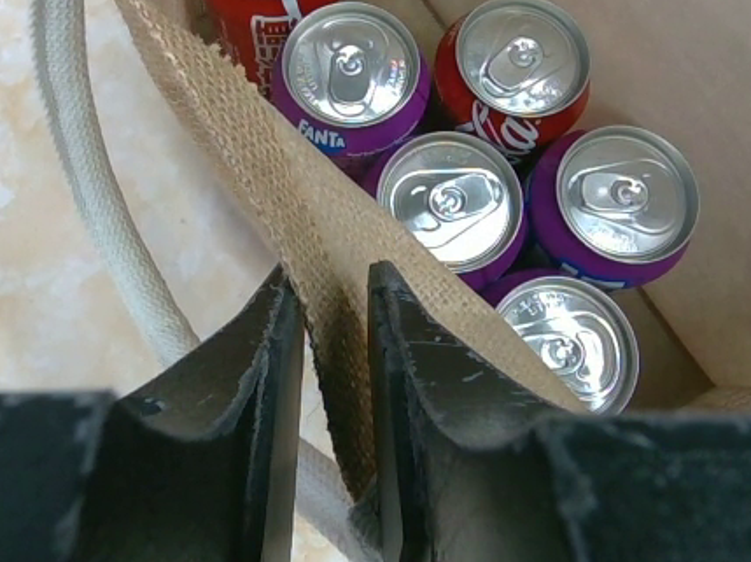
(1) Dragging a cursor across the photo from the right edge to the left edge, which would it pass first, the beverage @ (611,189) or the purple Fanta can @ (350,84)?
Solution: The beverage
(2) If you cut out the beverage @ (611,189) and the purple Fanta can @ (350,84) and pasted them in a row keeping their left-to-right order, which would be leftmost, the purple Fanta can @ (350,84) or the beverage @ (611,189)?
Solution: The purple Fanta can
